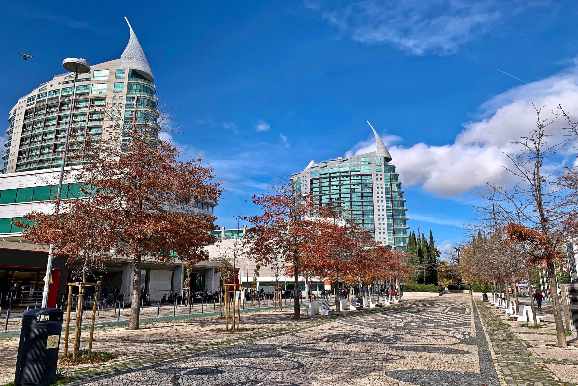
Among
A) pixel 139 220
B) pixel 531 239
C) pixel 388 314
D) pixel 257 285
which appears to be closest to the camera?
pixel 531 239

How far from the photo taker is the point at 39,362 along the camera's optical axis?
6.61 m

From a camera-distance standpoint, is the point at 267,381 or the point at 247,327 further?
the point at 247,327

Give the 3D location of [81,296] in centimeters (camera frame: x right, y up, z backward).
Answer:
(-456, -226, -865)

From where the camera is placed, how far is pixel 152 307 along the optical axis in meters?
35.1

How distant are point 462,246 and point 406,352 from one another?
119 feet

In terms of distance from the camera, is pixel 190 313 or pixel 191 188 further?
pixel 190 313

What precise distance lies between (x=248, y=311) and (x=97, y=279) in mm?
19881

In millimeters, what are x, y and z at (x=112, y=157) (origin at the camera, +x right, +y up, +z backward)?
(-8225, 1651, -18400)

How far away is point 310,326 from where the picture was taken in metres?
17.5

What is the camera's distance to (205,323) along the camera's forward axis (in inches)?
771

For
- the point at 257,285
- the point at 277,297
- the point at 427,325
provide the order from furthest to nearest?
the point at 257,285
the point at 277,297
the point at 427,325

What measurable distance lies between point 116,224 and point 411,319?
16.1 metres

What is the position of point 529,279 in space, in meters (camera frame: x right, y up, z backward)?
(13.88, -5.01, -22.84)

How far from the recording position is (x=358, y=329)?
54.4 ft

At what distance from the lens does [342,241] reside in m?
28.0

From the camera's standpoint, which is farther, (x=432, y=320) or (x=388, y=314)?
(x=388, y=314)

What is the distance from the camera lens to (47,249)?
95.0ft

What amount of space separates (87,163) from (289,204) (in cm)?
1066

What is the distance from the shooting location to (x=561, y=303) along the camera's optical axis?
25.5 m

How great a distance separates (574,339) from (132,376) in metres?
14.3

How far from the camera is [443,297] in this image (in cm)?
6436

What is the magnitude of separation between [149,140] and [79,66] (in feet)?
13.6
